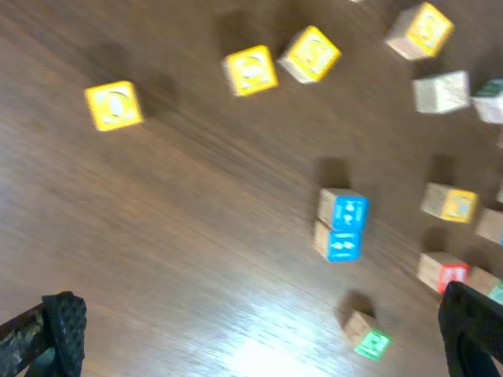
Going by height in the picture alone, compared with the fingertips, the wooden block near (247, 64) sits higher.
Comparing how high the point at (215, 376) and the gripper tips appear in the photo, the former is lower.
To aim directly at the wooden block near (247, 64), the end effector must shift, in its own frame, up.
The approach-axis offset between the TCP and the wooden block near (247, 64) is 8in.
